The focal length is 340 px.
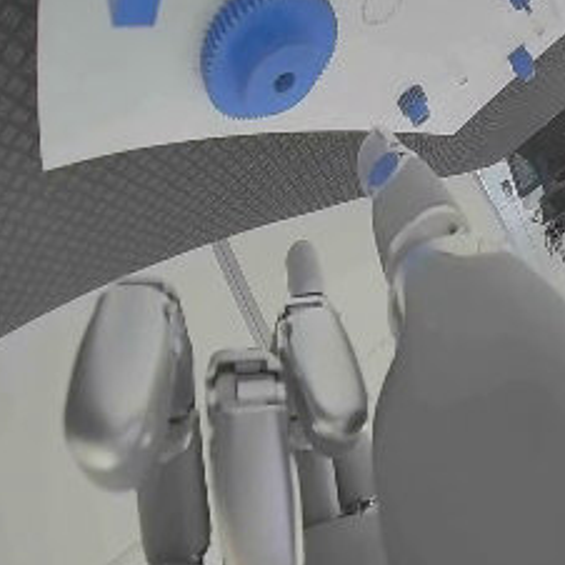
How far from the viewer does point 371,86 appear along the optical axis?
0.706 ft

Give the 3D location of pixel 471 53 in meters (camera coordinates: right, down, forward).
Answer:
(0.139, -0.153, 0.221)

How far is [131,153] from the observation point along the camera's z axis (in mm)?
171

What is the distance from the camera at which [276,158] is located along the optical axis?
25.0 centimetres

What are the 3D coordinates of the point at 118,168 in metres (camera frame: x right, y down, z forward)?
(-0.089, -0.047, 0.174)

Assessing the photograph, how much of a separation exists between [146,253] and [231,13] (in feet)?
0.56

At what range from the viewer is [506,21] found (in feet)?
0.63

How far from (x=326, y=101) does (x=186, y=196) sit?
10.4 cm

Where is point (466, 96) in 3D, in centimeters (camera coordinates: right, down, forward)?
(17.5, -15.7, 29.1)

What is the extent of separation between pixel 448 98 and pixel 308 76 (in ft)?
0.67

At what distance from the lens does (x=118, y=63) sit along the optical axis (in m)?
0.12

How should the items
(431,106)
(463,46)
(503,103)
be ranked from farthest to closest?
1. (503,103)
2. (431,106)
3. (463,46)

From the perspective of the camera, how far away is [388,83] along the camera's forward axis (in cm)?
21.9

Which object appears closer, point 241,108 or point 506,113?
point 241,108

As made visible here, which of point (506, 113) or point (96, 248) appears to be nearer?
point (96, 248)

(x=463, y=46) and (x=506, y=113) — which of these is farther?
(x=506, y=113)

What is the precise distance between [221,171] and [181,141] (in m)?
0.05

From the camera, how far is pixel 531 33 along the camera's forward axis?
21.9cm

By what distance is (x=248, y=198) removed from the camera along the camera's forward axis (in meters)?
0.28

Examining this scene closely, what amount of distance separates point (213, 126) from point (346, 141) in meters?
0.14

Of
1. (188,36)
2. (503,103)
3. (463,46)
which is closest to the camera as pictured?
(188,36)

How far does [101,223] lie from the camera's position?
197 millimetres

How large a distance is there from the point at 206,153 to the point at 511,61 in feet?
0.91
